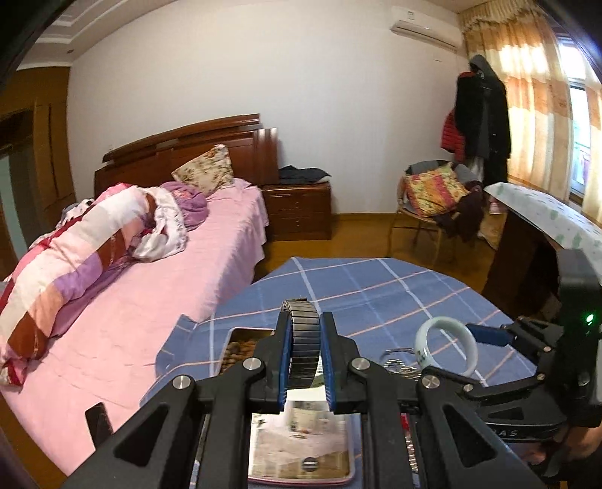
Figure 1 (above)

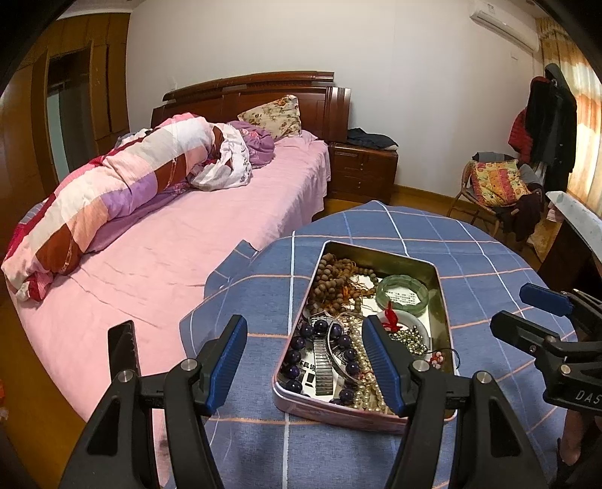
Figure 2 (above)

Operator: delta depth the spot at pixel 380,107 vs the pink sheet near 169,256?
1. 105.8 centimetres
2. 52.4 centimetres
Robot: 1. 105.8 centimetres
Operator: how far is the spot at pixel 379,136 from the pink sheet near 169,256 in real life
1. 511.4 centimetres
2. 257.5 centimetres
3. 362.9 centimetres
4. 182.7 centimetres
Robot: 4. 182.7 centimetres
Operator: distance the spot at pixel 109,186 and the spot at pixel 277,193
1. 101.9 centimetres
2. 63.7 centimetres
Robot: 2. 63.7 centimetres
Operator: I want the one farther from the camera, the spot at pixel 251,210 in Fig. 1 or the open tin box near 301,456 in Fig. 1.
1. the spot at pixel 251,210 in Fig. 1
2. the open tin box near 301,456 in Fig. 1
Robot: 1. the spot at pixel 251,210 in Fig. 1
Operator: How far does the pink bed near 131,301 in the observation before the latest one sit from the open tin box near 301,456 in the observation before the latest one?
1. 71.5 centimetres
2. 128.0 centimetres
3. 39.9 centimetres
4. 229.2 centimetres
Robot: 1. 71.5 centimetres
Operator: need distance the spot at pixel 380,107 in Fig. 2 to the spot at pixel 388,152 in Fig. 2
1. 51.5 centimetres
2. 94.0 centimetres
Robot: 1. 51.5 centimetres
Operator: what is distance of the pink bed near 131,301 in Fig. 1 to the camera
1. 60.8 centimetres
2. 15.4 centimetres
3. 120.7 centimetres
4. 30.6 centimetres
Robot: 1. 60.8 centimetres
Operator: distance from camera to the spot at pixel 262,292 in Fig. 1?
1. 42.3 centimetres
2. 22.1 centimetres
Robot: 1. 42.3 centimetres
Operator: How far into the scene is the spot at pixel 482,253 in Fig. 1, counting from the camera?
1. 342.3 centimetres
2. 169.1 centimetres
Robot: 2. 169.1 centimetres
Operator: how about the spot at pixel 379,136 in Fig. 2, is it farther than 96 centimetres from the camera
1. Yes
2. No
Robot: 1. Yes
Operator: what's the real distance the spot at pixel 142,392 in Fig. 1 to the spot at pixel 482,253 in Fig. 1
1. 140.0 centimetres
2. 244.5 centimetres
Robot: 2. 244.5 centimetres
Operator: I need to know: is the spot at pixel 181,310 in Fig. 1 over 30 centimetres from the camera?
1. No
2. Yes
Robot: 2. Yes
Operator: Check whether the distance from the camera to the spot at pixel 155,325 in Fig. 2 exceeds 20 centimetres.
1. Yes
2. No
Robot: 1. Yes
